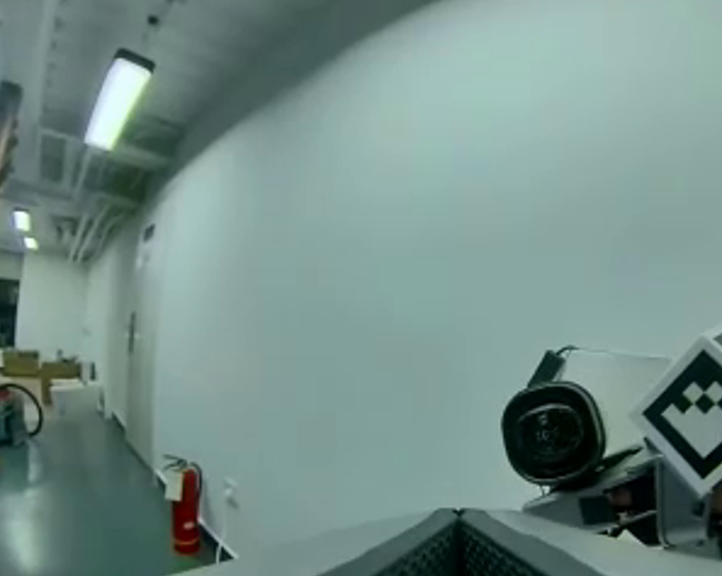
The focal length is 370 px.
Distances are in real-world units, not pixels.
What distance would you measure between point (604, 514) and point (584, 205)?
1.961ft

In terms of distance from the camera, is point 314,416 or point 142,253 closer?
point 314,416

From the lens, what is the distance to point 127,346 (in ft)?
9.989

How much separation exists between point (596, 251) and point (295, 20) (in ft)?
6.015

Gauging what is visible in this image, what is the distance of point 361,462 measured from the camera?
0.962m

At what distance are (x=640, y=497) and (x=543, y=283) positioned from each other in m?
0.537

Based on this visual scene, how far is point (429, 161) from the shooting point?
936 millimetres

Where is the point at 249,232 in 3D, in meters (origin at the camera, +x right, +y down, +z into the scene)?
(-0.478, -0.240, 1.605)

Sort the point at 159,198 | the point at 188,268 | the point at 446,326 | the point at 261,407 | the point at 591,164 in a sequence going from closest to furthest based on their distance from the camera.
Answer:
the point at 591,164 < the point at 446,326 < the point at 261,407 < the point at 188,268 < the point at 159,198

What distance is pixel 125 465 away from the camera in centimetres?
252.3

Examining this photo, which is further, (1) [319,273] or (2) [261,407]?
(2) [261,407]

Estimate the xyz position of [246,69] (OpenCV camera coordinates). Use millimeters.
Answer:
(-705, -1268, 2058)

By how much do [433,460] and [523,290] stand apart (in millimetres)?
451

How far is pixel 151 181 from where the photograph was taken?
315.4cm

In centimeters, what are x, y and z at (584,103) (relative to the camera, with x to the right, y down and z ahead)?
(44.2, -40.5, 64.1)

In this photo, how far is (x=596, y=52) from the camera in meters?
0.628

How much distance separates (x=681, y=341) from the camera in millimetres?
446

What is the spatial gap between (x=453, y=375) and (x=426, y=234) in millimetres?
354

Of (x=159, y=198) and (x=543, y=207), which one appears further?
(x=159, y=198)

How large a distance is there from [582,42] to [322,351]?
3.523 ft

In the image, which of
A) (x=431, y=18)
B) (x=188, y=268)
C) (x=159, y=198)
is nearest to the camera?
(x=431, y=18)

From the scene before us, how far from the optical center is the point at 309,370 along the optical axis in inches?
45.95

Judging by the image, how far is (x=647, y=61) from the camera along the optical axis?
0.542 meters
